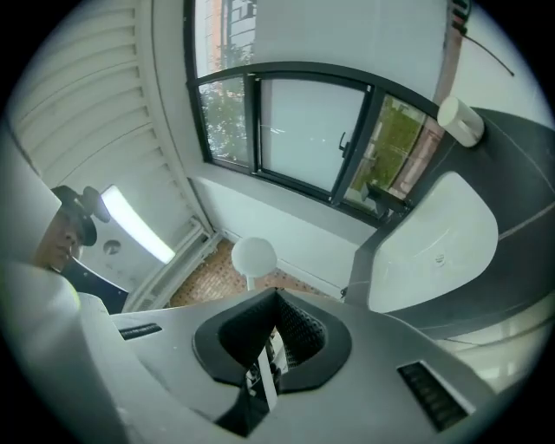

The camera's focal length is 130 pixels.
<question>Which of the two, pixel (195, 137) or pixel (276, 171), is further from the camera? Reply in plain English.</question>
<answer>Depth comparison of pixel (195, 137) and pixel (276, 171): the farther is pixel (195, 137).</answer>
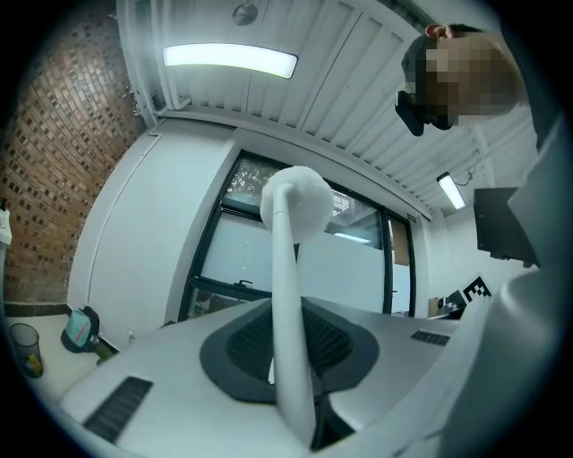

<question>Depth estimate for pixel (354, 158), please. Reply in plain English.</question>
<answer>Seen from the camera, pixel (354, 158) lies at a depth of 2.51 metres.</answer>
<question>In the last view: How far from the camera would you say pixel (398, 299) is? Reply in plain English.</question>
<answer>The camera is separated from pixel (398, 299) by 2.74 metres.</answer>
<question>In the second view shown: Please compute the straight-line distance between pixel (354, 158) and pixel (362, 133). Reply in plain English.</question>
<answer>A straight line from pixel (354, 158) to pixel (362, 133) would be 0.60 metres long.</answer>
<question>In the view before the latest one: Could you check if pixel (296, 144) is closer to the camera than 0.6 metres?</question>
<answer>no</answer>
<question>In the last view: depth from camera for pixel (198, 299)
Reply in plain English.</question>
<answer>As far as I can tell, pixel (198, 299) is 1.45 metres from the camera.</answer>
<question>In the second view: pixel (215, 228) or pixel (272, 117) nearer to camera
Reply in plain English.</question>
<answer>Pixel (215, 228) and pixel (272, 117) differ in depth, and the closer of them is pixel (215, 228).</answer>
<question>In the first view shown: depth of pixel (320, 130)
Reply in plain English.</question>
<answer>Pixel (320, 130) is at a depth of 1.07 metres.</answer>
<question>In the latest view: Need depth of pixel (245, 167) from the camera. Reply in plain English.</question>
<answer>The estimated depth of pixel (245, 167) from the camera is 2.30 metres.</answer>
